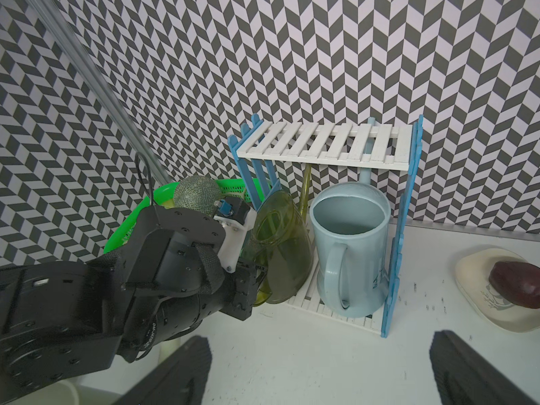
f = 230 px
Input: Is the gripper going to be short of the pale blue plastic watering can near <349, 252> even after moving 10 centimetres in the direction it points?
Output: Yes.
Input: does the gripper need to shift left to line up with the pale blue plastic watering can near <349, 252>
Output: No.
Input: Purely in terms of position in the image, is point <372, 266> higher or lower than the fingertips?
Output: Higher.
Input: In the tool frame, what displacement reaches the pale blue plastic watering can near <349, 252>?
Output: 6.6 centimetres right, 9.7 centimetres down, 18.5 centimetres forward.
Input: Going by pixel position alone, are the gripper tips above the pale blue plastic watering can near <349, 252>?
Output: No.
